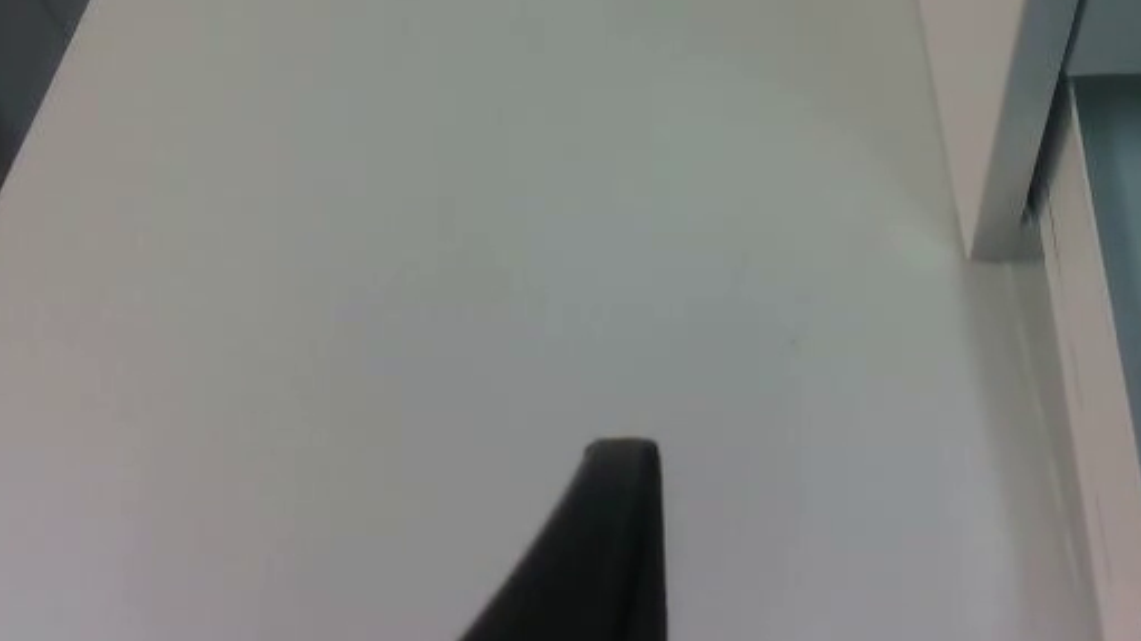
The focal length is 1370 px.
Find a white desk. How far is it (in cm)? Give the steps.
Pixel: (467, 150)
Edges: (1, 195), (947, 195)
Span in the image = 947 - 1 = 946 px
Real span ~ 34.9 cm
Distance = focal length * real span / span in the image = 1370 * 34.9 / 946 = 50.5 cm
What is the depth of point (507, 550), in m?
0.419
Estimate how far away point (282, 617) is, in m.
0.408
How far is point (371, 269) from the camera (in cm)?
48.6
